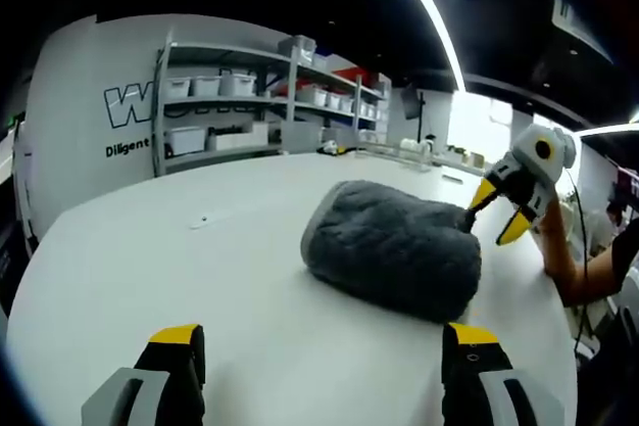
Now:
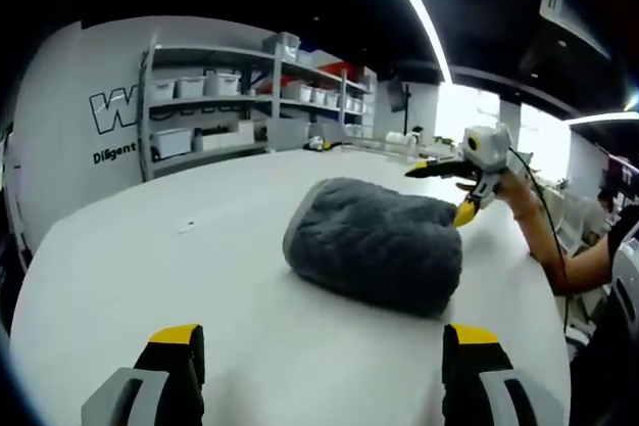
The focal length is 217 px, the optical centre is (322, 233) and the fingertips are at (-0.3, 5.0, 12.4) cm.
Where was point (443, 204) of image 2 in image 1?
[462, 211]
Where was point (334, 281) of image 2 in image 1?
[349, 282]
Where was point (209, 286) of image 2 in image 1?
[221, 284]
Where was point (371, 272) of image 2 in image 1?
[390, 274]
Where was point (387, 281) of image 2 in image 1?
[406, 284]
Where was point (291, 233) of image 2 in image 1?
[310, 233]
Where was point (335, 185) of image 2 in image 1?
[355, 187]
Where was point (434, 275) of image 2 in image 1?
[453, 279]
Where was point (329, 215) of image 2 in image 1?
[349, 216]
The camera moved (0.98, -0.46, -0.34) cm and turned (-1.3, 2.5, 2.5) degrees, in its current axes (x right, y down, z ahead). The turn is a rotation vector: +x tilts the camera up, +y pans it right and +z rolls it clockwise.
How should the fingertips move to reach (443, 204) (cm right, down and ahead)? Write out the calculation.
Match in image 1: (462, 211)
Lens distortion: too large to triangulate
Depth ≈ 21.6 cm
Right of the camera ≈ 13.7 cm
Down from the camera ≈ -3.3 cm
Offset = (right, down, depth) - fingertips = (13.7, -3.3, 21.6) - (-0.3, 5.0, 12.4) = (14.0, -8.3, 9.2) cm
Between the fingers? no
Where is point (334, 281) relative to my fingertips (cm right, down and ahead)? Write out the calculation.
Match in image 1: (349, 282)
Lens distortion: small
With the camera's turn undone = (349, 282) rotated by (1.3, -2.5, -2.5) degrees = (341, 276)
Disparity in x = 341 - 334 = 7 px, too small to triangulate
Depth ≈ 20.4 cm
Right of the camera = (x - centre x) · depth / focal length = (334 - 322) · 20.4 / 217 = 1.1 cm
Down from the camera = (y - centre y) · depth / focal length = (281 - 233) · 20.4 / 217 = 4.5 cm
Offset = (right, down, depth) - fingertips = (1.1, 4.5, 20.4) - (-0.3, 5.0, 12.4) = (1.4, -0.5, 8.0) cm
Between the fingers? no
